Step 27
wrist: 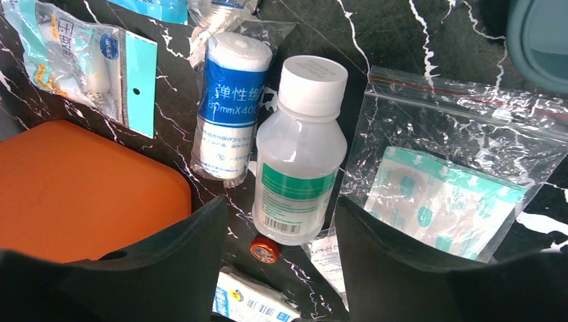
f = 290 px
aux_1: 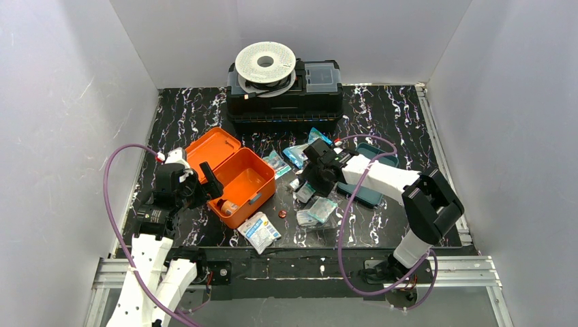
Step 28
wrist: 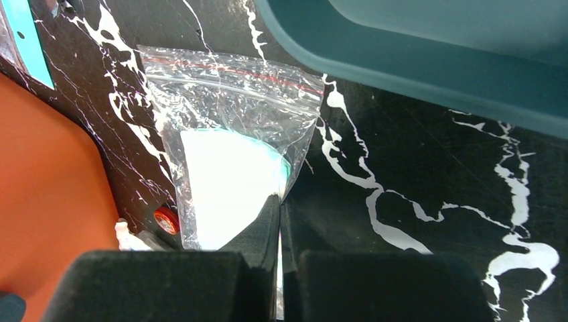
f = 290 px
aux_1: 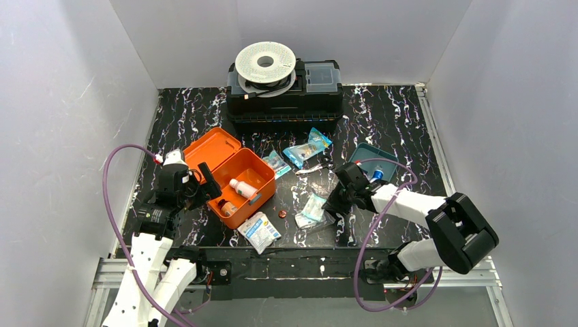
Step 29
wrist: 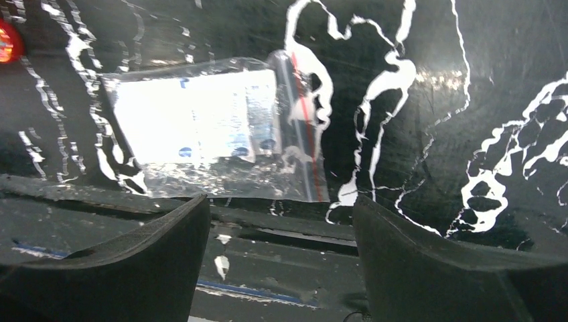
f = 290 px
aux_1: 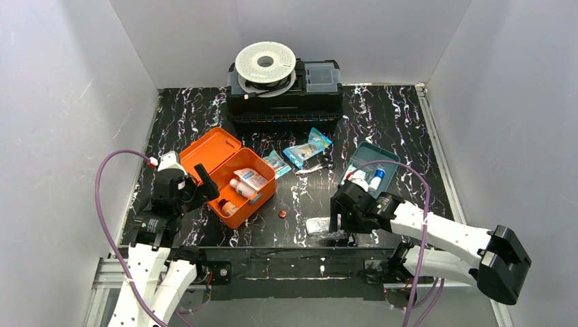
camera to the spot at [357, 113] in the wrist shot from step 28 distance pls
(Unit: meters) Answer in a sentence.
Its depth is about 0.106m.
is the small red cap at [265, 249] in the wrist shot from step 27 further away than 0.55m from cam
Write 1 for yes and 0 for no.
0
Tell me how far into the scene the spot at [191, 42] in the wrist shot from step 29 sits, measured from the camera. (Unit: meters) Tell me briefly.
About 0.156m from the camera.
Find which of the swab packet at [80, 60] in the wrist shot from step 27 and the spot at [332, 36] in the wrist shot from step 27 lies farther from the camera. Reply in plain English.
Probably the swab packet at [80, 60] in the wrist shot from step 27.
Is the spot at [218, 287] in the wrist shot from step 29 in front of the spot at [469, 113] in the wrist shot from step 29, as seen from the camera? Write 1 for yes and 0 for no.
0
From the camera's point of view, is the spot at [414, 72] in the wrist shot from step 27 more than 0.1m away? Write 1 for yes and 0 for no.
1
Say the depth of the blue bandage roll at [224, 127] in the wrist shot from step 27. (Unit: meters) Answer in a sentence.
It's roughly 0.153m from the lens.
